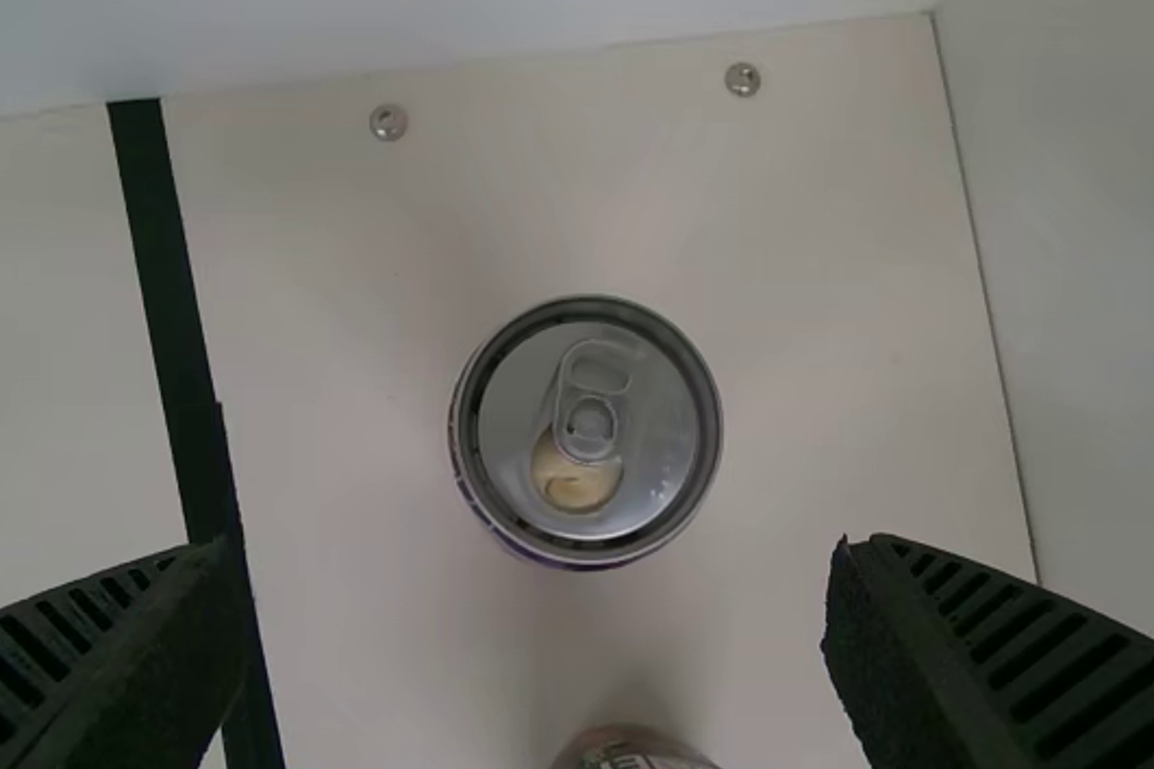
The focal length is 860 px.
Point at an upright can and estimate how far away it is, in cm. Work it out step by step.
Position in the image: (650, 455)
Edge pixels: (490, 528), (683, 335)
Span in the image = sqrt((683 - 490)**2 + (528 - 335)**2) = 273 px
True span ~ 5.5 cm
Depth = focal length * true span / span in the image = 860 * 5.5 / 273 = 17.3 cm
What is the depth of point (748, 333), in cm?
33.2
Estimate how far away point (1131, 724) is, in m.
0.07
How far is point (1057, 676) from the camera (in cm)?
8.1
